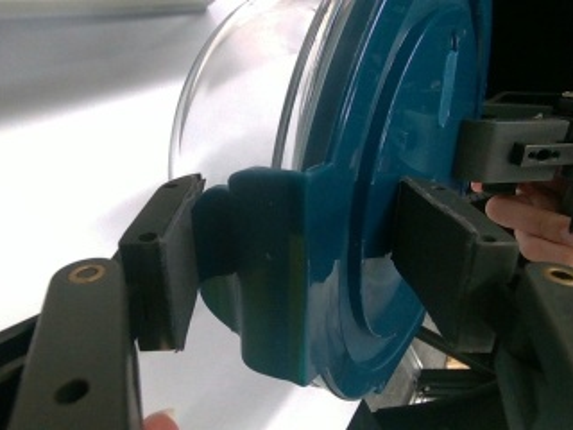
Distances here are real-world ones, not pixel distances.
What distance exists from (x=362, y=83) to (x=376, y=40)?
0.01 m

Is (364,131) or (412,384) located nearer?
(364,131)

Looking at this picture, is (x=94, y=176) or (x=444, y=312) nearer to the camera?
(x=444, y=312)

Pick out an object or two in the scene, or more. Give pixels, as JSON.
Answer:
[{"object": "round clear container", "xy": [242, 85]}]

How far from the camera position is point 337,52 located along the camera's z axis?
89 millimetres

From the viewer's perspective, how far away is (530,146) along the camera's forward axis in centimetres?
14.1

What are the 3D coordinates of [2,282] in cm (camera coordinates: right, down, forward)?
(-11.3, 2.7, 15.0)

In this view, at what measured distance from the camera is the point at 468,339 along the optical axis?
0.267 feet

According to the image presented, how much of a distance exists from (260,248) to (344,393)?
58 mm

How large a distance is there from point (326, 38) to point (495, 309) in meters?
0.07

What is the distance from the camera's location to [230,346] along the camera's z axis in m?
0.22

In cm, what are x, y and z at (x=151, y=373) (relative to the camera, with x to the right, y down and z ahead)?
(-6.4, 7.5, 18.1)

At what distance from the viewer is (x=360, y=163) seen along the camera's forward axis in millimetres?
97

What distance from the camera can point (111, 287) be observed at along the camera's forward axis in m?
0.07

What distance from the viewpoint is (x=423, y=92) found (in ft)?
0.39

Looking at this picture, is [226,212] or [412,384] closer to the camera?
[226,212]

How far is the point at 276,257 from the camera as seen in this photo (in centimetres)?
8.8

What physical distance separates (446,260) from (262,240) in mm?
41
